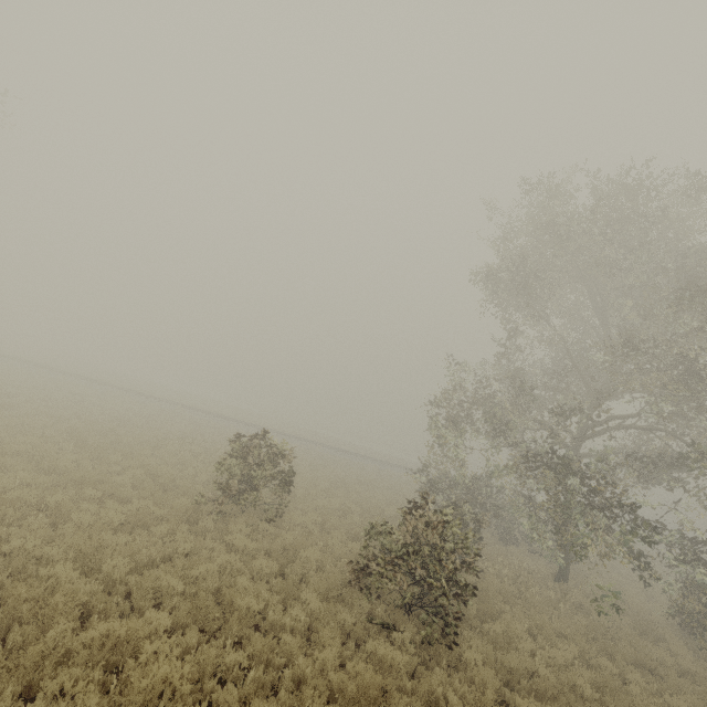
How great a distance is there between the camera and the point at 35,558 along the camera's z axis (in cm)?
720

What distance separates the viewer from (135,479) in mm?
12508

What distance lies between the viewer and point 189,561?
312 inches

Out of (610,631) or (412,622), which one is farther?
(610,631)

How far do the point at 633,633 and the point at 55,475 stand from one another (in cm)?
2009

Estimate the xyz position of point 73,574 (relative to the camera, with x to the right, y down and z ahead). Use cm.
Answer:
(-509, 403, 643)

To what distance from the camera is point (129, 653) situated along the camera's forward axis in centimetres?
561

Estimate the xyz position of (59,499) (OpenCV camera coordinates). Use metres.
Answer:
(-7.65, 3.80, 9.19)

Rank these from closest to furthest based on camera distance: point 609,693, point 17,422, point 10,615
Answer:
point 10,615 < point 609,693 < point 17,422

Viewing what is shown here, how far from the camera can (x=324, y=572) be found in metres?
10.2

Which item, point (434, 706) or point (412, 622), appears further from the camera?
point (412, 622)

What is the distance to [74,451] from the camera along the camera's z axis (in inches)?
545

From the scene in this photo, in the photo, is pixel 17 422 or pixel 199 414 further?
pixel 199 414

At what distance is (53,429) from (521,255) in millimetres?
23337

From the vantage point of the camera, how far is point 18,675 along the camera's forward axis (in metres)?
4.69

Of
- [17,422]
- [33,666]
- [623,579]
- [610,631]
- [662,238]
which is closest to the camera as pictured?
[33,666]

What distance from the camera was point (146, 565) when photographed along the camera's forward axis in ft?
26.8

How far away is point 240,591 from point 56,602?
334 cm

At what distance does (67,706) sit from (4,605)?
2.13 meters

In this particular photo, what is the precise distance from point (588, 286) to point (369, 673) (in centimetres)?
1761

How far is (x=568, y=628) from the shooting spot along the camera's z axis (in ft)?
37.2
